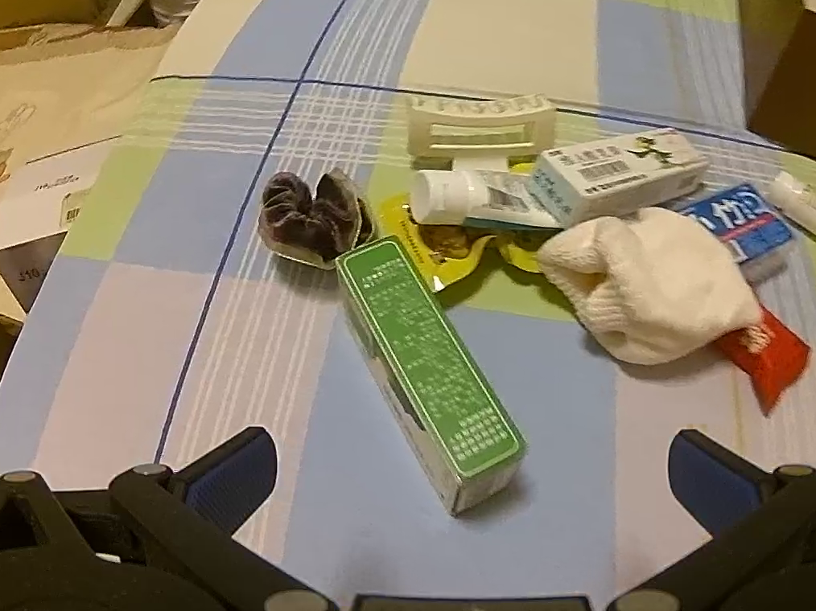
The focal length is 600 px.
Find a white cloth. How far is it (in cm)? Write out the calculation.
Pixel: (651, 282)
Opposite edges: (618, 218), (681, 356)
Size in the image = sqrt((681 - 618)^2 + (356 - 218)^2) = 152 px
Real size: about 7.5 cm
Distance from the camera = focal length * real size / size in the image = 600 * 7.5 / 152 = 29.6 cm
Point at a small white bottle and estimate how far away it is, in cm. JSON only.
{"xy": [790, 194], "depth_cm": 36.3}
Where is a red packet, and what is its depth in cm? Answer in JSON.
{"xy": [768, 350], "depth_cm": 29.3}
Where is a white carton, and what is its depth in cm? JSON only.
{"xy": [43, 194], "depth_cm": 43.1}
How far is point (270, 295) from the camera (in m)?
0.32
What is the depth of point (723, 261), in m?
0.29
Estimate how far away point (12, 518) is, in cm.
6.7
